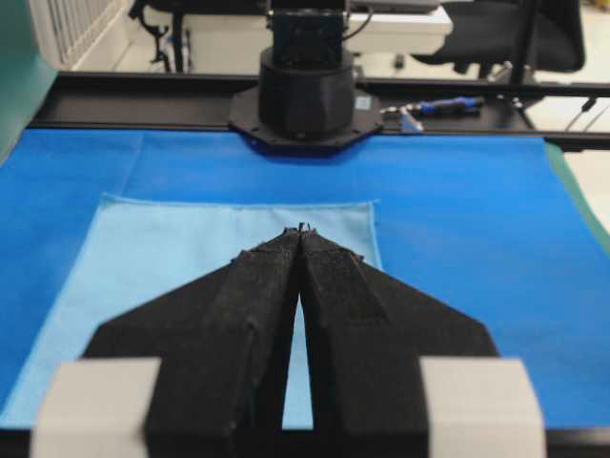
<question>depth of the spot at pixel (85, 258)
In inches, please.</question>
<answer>About 20.0 in from the camera.</answer>
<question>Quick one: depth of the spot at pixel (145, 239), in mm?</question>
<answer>Around 534 mm.</answer>
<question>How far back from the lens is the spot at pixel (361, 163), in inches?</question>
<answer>Depth: 25.8 in.</answer>
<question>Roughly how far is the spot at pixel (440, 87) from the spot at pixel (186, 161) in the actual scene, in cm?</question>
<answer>roughly 37.0 cm</answer>
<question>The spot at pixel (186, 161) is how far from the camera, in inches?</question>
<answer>Looks like 25.6 in.</answer>
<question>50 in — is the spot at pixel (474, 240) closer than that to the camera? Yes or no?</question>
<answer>yes</answer>
